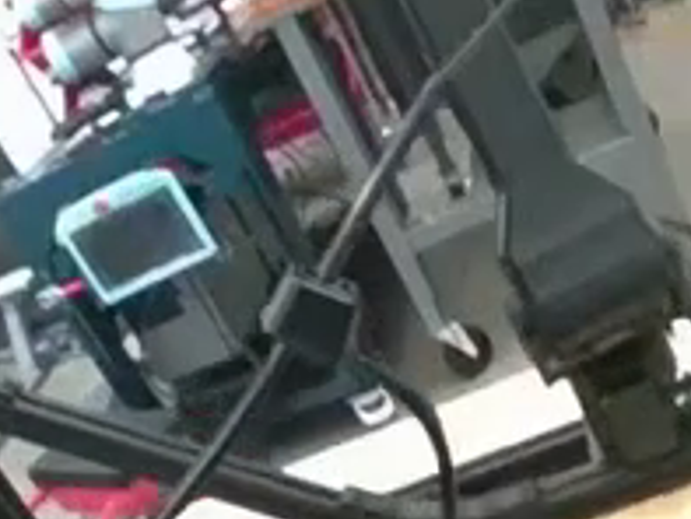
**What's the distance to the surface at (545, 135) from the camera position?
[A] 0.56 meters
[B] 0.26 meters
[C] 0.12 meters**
A

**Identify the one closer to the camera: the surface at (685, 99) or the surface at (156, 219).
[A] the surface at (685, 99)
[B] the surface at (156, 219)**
B

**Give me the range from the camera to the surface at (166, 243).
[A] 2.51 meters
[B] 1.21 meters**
A

